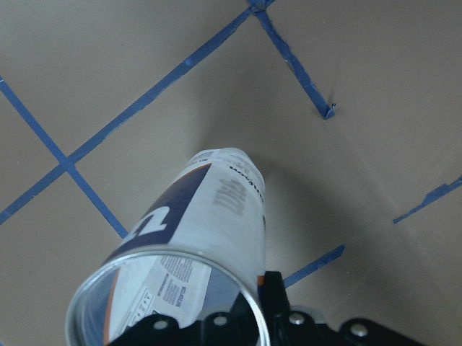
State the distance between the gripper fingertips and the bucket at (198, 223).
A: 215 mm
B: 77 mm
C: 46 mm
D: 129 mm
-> C
